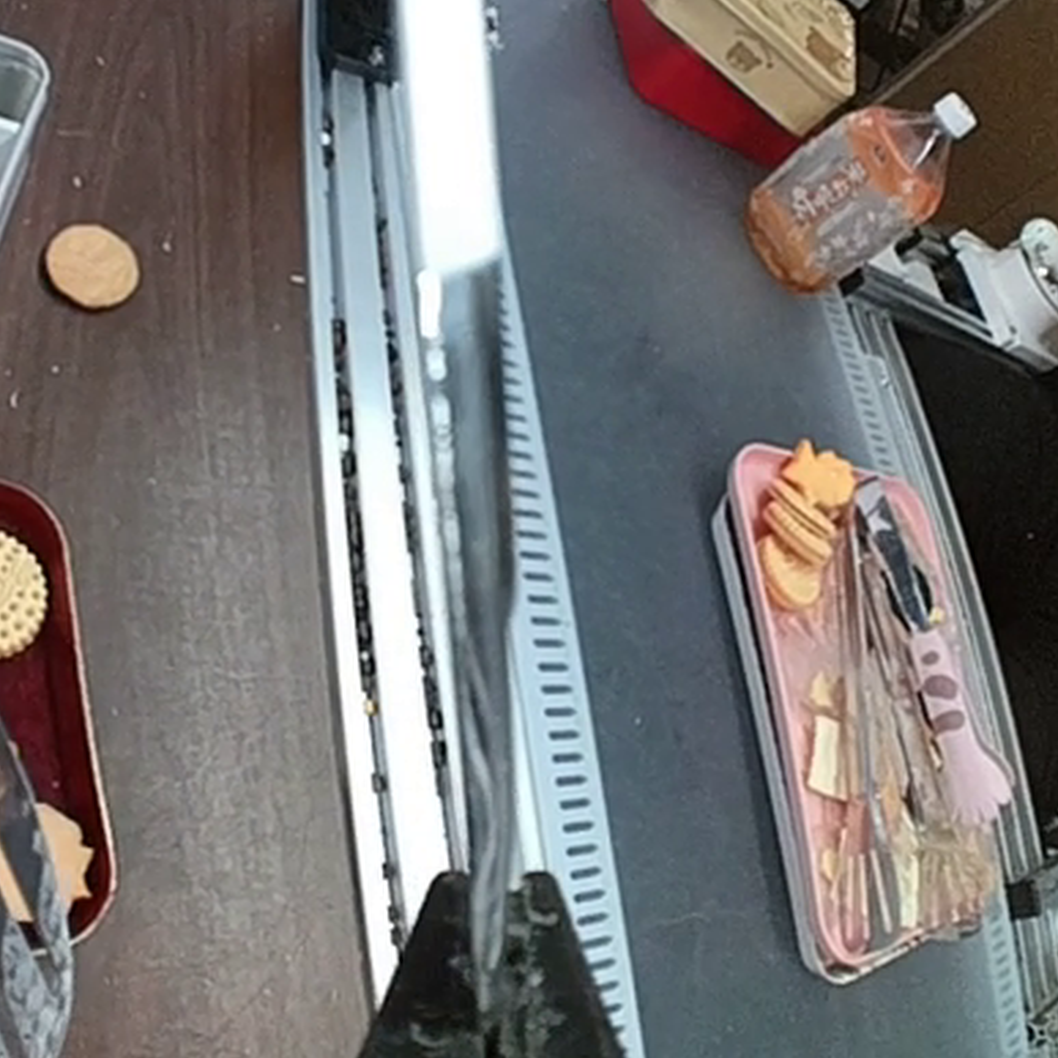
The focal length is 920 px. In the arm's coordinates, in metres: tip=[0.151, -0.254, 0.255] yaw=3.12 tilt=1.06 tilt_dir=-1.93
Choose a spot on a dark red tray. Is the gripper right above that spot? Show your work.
Dark red tray: pixel (36, 684)
Going straight down, the gripper lands at: (125, 907)
Error right in the picture ≈ -0.043 m
Error up in the picture ≈ 0.074 m
Picture right, in the arm's axes = (cos(yaw), sin(yaw)) = (cos(3.12), sin(3.12)) = (-1.000, 0.022)
Picture up, in the arm's axes = (-sin(yaw), cos(yaw)) = (-0.022, -1.000)
Move = error right × picture right + error up × picture up = -0.043 × (-1.000, 0.022) + 0.074 × (-0.022, -1.000) = (0.041, -0.075) m
New position = tip + move = (0.151, -0.254) + (0.041, -0.075) = (0.192, -0.329) m
Length of the move = √(0.041² + (-0.075)²) = 0.085 m
Lined up (within 0.02 m)? 0.085 ≥ 0.02, so no
